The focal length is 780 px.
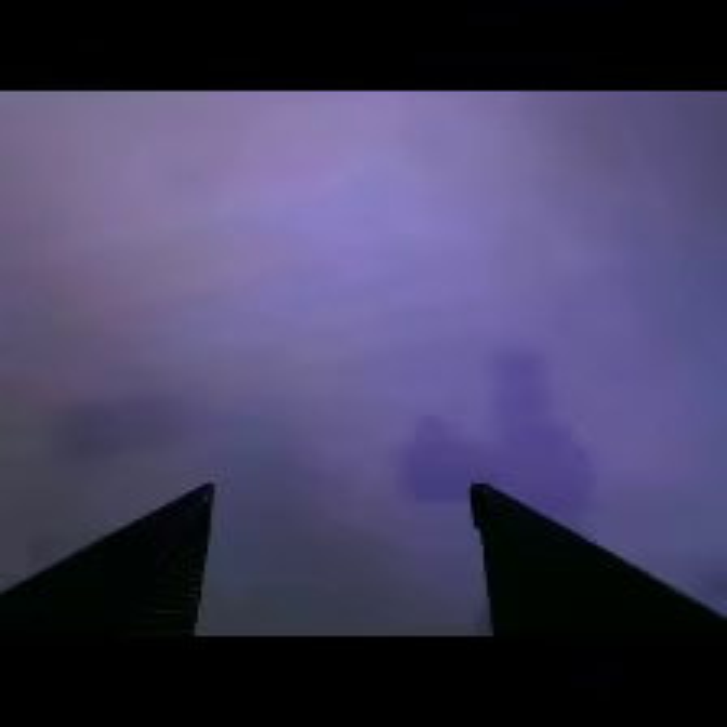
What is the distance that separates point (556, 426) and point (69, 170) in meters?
0.23

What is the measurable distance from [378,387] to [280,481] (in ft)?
0.18

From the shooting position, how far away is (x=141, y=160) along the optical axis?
325 millimetres

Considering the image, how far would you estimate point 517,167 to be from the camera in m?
0.30

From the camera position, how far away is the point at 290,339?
1.034 ft

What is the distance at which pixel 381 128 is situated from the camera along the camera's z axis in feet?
1.01

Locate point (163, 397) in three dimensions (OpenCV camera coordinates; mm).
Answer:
(-73, 9, 325)

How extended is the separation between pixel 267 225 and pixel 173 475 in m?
0.11

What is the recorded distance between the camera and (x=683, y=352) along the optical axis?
0.942 ft

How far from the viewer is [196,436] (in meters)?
0.32

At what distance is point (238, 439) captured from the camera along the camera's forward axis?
0.32 meters

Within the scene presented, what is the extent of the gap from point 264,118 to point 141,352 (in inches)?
4.28

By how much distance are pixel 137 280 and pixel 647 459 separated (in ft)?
0.70

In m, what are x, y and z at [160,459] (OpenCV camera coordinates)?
(-0.075, 0.035, 0.326)

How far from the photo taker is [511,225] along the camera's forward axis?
0.980 feet

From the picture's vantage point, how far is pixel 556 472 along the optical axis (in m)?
0.30

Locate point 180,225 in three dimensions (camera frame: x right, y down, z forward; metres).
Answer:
(-0.066, -0.063, 0.323)

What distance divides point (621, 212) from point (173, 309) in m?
0.18
